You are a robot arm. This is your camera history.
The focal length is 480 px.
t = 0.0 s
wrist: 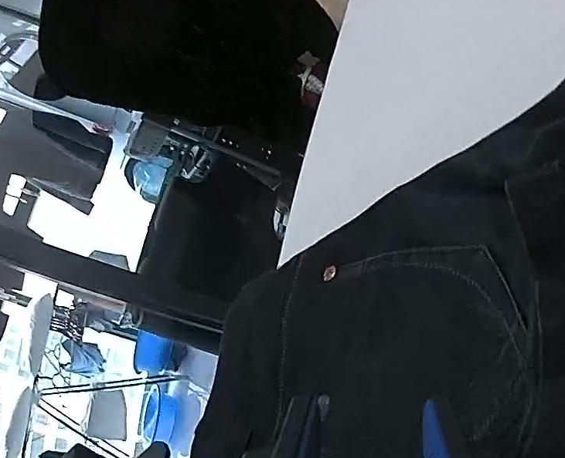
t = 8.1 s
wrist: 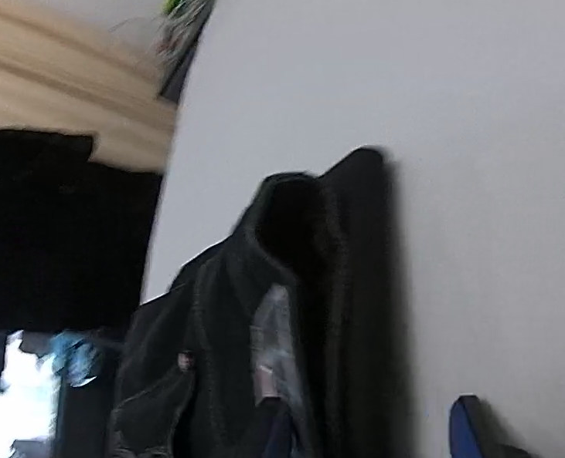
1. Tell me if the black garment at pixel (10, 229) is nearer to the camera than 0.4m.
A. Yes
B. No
B
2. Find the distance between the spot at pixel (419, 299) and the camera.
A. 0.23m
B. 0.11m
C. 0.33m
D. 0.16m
D
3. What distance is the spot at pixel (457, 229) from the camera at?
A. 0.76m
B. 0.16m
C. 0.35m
B
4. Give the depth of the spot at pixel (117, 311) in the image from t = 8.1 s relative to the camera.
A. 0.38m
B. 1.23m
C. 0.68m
B
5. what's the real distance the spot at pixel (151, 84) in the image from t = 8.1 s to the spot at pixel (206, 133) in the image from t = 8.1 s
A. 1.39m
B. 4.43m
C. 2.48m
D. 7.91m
A
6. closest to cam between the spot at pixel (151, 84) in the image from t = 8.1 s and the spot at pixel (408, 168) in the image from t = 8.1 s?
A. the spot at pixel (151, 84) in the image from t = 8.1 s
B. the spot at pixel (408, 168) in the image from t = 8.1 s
B
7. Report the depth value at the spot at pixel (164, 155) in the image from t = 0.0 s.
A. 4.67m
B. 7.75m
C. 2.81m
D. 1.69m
D
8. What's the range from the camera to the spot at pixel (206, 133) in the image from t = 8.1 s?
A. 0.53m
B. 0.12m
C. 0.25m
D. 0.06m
A
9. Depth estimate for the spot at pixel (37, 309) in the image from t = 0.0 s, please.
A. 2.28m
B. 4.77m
A
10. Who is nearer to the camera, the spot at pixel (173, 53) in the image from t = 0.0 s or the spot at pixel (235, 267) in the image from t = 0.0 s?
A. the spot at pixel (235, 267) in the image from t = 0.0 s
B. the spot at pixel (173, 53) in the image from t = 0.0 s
B
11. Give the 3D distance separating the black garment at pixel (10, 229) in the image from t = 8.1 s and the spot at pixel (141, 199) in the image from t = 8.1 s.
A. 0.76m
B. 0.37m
B
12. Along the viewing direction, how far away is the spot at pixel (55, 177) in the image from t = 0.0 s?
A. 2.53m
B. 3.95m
A
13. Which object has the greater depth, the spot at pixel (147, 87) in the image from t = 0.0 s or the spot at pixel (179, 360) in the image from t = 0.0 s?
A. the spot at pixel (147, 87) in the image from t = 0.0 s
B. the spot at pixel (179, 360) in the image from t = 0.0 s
B
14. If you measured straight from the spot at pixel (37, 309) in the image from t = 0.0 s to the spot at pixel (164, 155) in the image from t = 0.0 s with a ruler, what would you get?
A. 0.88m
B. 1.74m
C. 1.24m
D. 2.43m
C
